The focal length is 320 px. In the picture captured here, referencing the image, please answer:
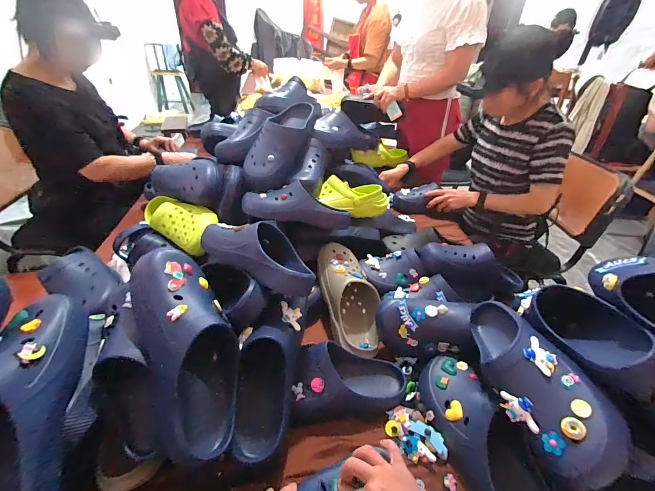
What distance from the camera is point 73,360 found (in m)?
0.449

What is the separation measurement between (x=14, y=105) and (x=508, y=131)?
1.725 m

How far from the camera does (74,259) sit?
74.7 cm

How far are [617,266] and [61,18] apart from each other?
164.4cm

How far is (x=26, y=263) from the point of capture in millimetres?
1370

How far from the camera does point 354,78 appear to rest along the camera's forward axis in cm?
219.9

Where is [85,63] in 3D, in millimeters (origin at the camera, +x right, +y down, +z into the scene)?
(-879, -661, 1146)

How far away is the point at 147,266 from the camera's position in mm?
483

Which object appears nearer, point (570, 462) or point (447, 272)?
point (570, 462)

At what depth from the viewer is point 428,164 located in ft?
4.532

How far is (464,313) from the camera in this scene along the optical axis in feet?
2.037

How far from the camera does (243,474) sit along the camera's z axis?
1.647 feet

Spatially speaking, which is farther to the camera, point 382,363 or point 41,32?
point 41,32

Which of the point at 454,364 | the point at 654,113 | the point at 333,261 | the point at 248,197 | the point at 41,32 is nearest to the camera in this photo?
the point at 454,364

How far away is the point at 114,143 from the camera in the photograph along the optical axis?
1.450 m

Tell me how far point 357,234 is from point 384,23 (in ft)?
5.381

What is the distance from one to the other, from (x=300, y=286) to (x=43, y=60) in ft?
4.186

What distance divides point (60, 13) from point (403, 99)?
1.241 m

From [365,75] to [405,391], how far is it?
2.087 m

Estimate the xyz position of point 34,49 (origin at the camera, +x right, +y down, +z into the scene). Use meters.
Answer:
(-0.975, -0.652, 1.052)

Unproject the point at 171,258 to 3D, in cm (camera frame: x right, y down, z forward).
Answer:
(-24.8, 2.1, 50.2)

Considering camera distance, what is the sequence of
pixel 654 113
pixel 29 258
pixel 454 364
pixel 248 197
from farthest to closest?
pixel 654 113 → pixel 29 258 → pixel 248 197 → pixel 454 364

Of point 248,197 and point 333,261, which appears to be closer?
point 333,261
